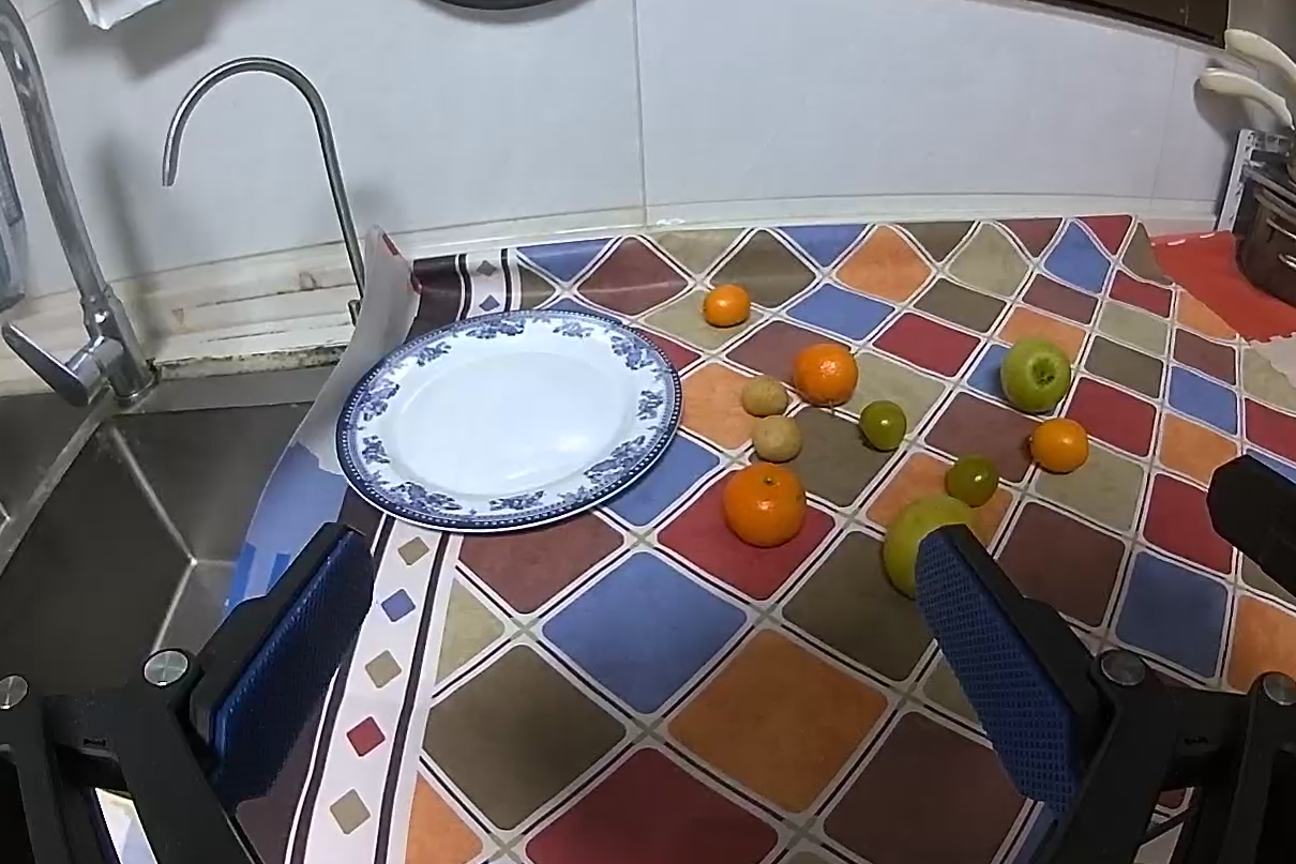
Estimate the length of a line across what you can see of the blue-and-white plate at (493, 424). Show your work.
Real size: about 21.5 cm
Edge pixels: (338, 450), (680, 393)
Size in the image = sqrt((680 - 338)^2 + (450 - 393)^2) = 347 px
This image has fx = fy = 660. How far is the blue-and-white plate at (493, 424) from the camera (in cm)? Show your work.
Distance from the camera = focal length * real size / size in the image = 660 * 21.5 / 347 = 40.9 cm
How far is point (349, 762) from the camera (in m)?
0.21
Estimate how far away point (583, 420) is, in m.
0.40
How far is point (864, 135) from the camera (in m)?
0.53
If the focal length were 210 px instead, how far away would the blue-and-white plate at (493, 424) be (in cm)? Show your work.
Distance from the camera = focal length * real size / size in the image = 210 * 21.5 / 347 = 13.0 cm
